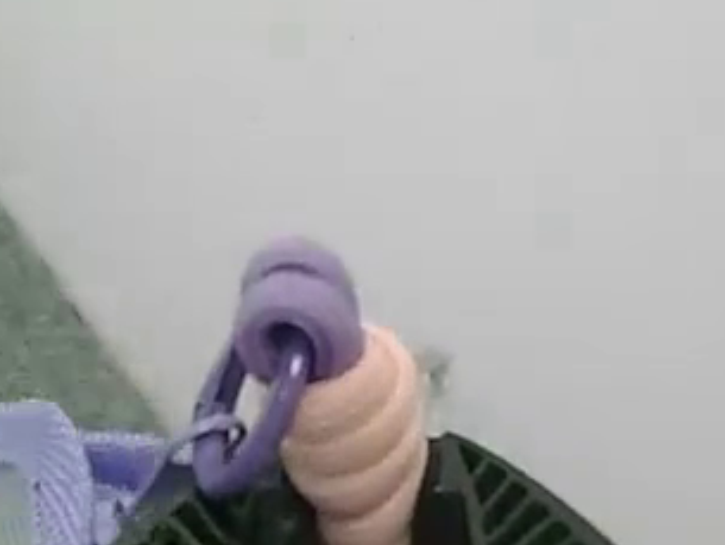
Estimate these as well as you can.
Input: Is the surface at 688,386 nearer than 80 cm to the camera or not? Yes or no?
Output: Yes
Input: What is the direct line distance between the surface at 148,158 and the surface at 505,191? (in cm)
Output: 15.0 cm
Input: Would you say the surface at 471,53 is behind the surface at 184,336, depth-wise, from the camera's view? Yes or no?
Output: No
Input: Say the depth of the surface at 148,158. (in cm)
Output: 44.1 cm
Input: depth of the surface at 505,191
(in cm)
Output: 38.3 cm
